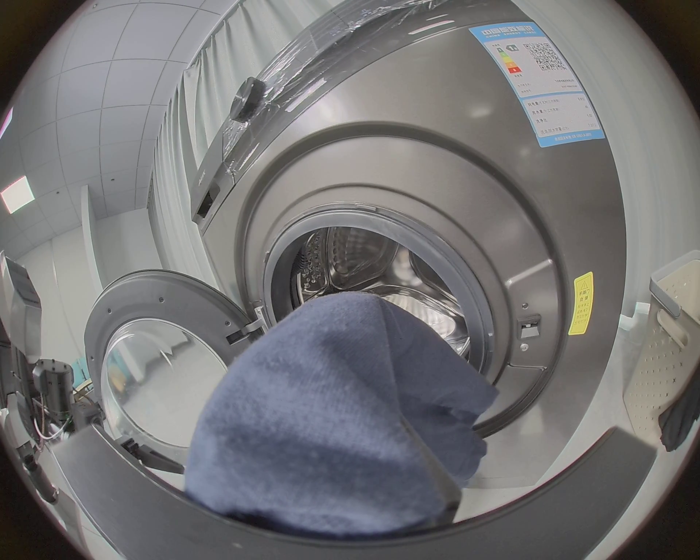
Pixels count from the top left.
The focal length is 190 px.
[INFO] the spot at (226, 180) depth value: 23.3 cm.
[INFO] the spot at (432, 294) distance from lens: 45.3 cm.
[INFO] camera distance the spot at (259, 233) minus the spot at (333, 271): -34.2 cm.
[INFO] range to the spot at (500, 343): 14.2 cm.
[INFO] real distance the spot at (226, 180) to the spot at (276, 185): 10.6 cm.
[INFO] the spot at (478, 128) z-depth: 9.3 cm.
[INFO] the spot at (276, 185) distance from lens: 20.6 cm.
